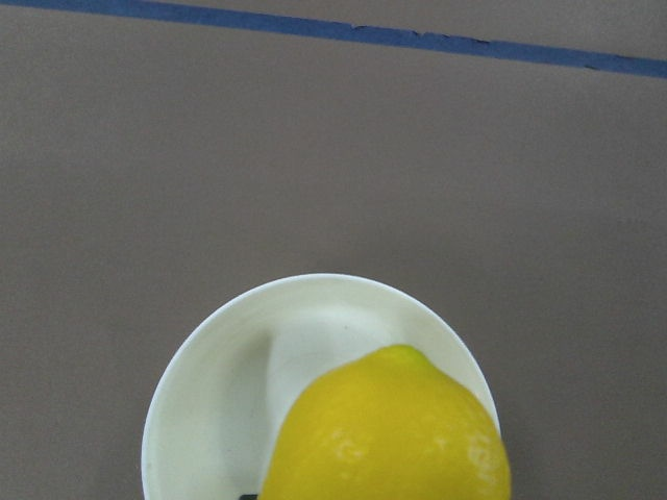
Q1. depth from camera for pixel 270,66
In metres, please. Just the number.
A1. 0.235

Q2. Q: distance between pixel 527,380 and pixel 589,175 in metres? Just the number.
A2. 0.102

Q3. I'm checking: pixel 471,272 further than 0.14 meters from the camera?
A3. Yes.

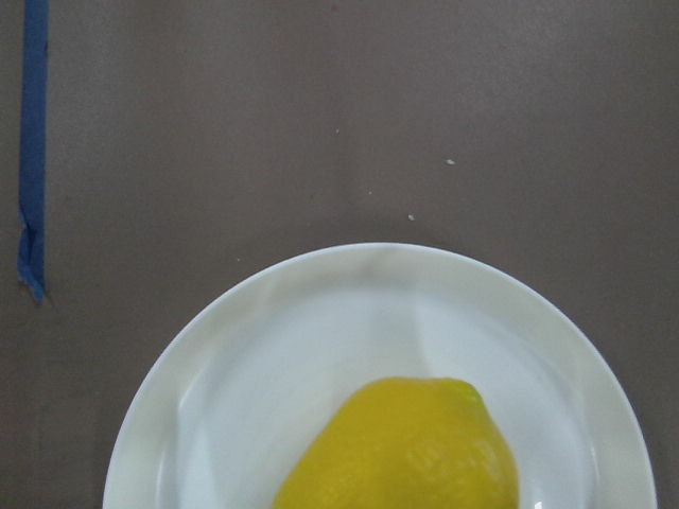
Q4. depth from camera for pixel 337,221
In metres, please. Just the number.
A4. 0.191

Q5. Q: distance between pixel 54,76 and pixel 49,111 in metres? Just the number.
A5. 0.014

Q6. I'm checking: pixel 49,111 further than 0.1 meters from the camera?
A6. Yes.

